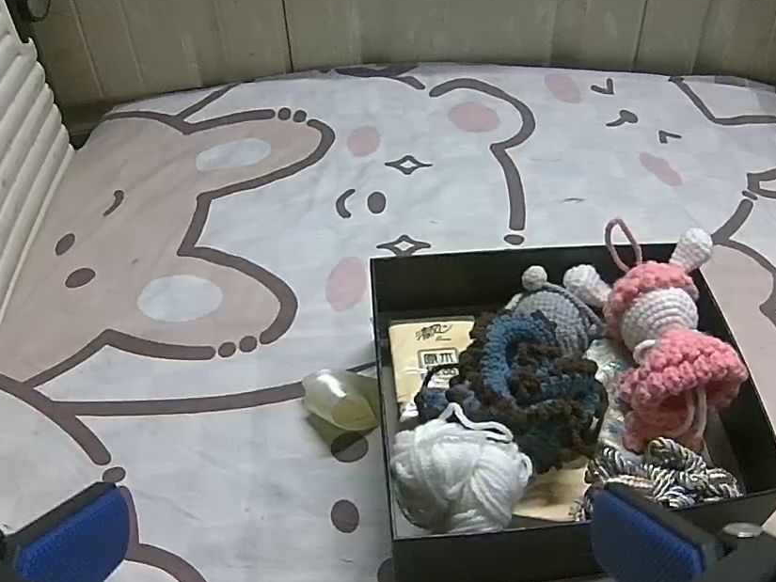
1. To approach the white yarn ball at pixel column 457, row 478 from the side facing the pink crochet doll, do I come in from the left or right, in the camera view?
right
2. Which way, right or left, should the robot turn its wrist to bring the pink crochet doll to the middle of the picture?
right
